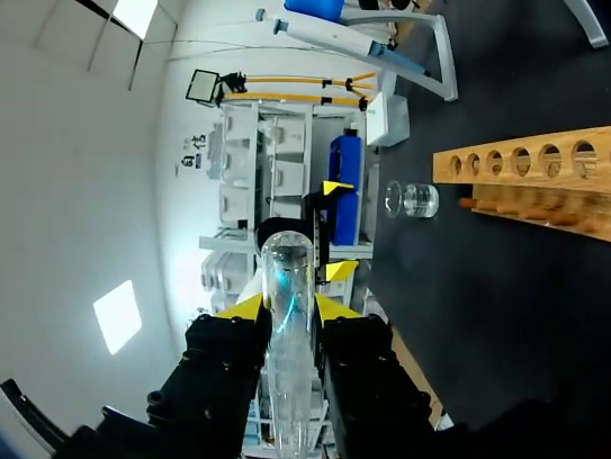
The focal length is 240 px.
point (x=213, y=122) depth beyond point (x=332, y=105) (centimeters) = 57
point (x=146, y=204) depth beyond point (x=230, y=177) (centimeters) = 35
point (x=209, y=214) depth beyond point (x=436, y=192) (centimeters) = 198
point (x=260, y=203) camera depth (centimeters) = 222
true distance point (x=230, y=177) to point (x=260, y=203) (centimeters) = 48
